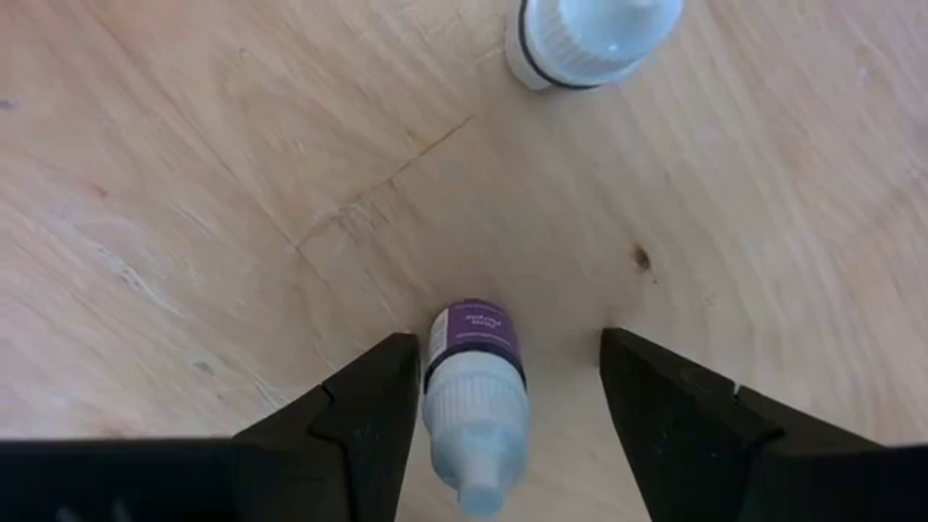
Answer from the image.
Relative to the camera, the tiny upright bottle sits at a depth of 8.3 cm.
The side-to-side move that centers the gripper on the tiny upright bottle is 0.9 cm left.
